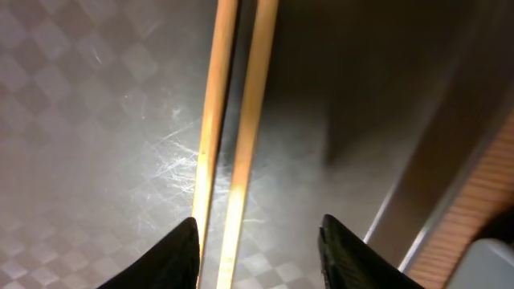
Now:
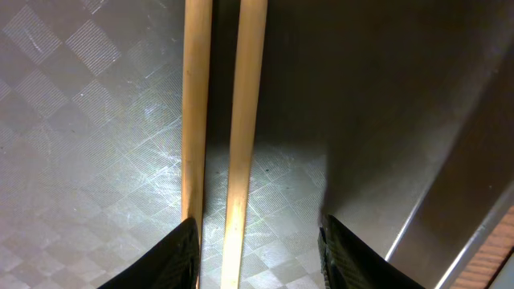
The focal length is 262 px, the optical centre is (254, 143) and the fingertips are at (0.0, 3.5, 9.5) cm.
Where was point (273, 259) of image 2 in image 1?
[266, 244]
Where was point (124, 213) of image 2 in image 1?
[145, 195]
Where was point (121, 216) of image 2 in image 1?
[142, 197]
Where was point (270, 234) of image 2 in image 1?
[264, 220]
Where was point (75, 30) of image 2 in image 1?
[128, 48]
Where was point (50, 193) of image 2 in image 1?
[88, 174]
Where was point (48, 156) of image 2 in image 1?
[91, 145]
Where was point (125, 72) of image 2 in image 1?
[162, 81]
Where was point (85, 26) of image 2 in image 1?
[135, 46]
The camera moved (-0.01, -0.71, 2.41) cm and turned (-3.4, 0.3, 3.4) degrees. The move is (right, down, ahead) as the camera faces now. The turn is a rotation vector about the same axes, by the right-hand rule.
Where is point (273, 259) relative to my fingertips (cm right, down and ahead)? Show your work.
Same point in image 1: (266, 244)
Lens distortion: small
With the camera's turn undone = (266, 244) rotated by (3.4, -0.3, -3.4) degrees = (270, 226)
Shift in y = 226 - 259 = -33 px
Pixels from centre = 226 - 143 = 83 px
Depth = (focal length · move down - pixels from centre · move ahead) / shift = (262 · (-0.71) - 83 · 2.41) / (-33) = (-186.02 - 200.03) / (-33) = -386.05 / (-33) = 11.7 cm
Right of the camera = (x - centre x) · depth / focal length = (273 - 254) · 11.7 / 262 = 0.8 cm
Down from the camera = (y - centre y) · depth / focal length = (259 - 143) · 11.7 / 262 = 5.2 cm
From the fingertips = (right, down, depth) - fingertips = (0.8, 5.2, 11.7) - (0.0, 3.5, 9.5) = (0.8, 1.7, 2.2) cm
Would closing now pinch that exact spot? no
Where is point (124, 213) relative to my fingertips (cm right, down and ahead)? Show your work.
Same point in image 1: (145, 195)
Lens distortion: small
With the camera's turn undone = (145, 195) rotated by (3.4, -0.3, -3.4) degrees = (147, 185)
Shift in y = 185 - 213 = -28 px
Pixels from centre = 185 - 143 = 42 px
Depth = (focal length · move down - pixels from centre · move ahead) / shift = (262 · (-0.71) - 42 · 2.41) / (-28) = (-186.02 - 101.22) / (-28) = -287.24 / (-28) = 10.3 cm
Right of the camera = (x - centre x) · depth / focal length = (124 - 254) · 10.3 / 262 = -5.1 cm
Down from the camera = (y - centre y) · depth / focal length = (213 - 143) · 10.3 / 262 = 2.8 cm
From the fingertips = (right, down, depth) - fingertips = (-5.1, 2.8, 10.3) - (0.0, 3.5, 9.5) = (-5.1, -0.7, 0.8) cm
Would closing now pinch that exact spot? no
